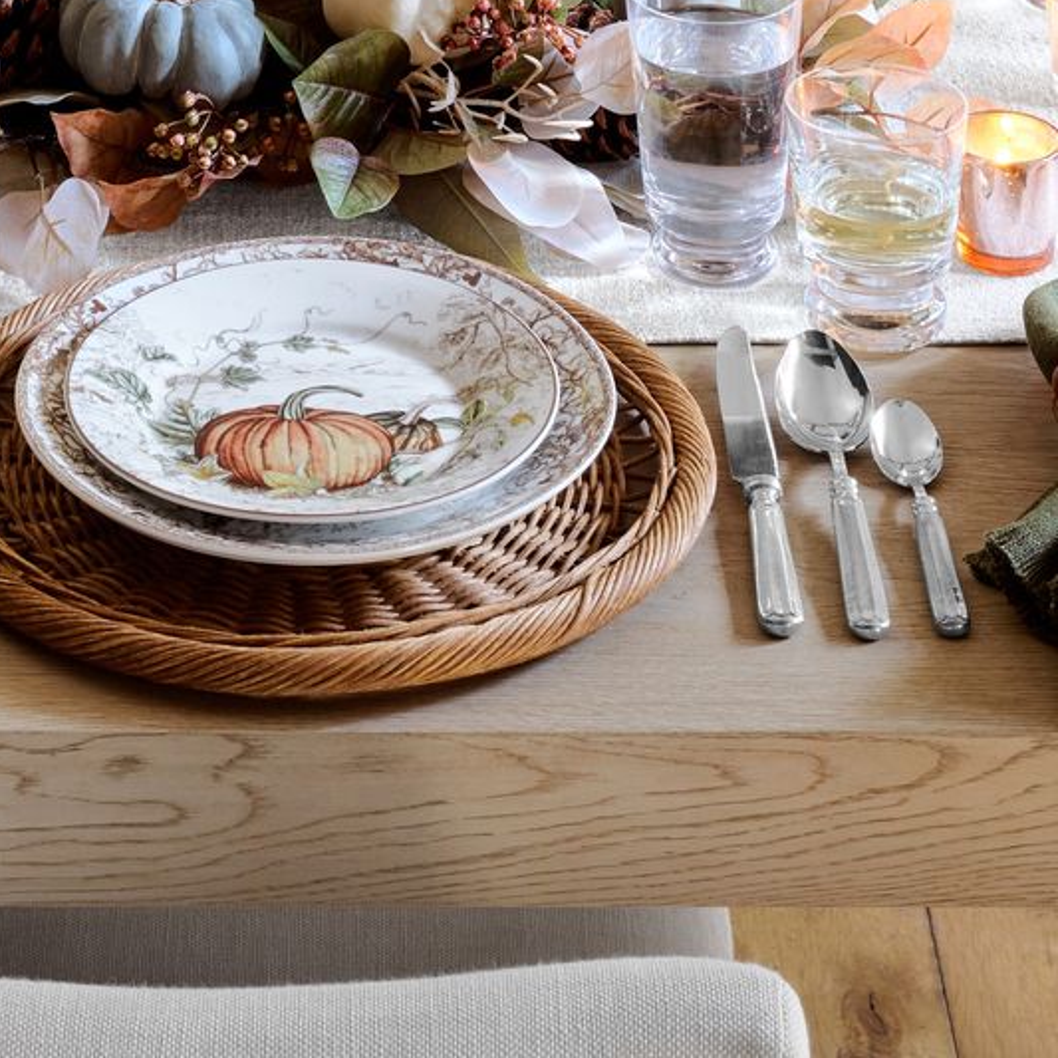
How far would I have to move to get from the clear drinking glass at <715, 106> to the round woven placemat at <298, 606> in a straight line? 0.4m or so.
What's the camera's distance to the silver spoon at <834, 431>? The silver spoon at <834, 431> sits about 1.5m away.
What is the depth value of the stacked plate at <314, 399>? The camera is 1.5m from the stacked plate at <314, 399>.
Work out how far the round woven placemat at <298, 606> is from the camera's viewpoint. The camera is 1.3m from the round woven placemat at <298, 606>.
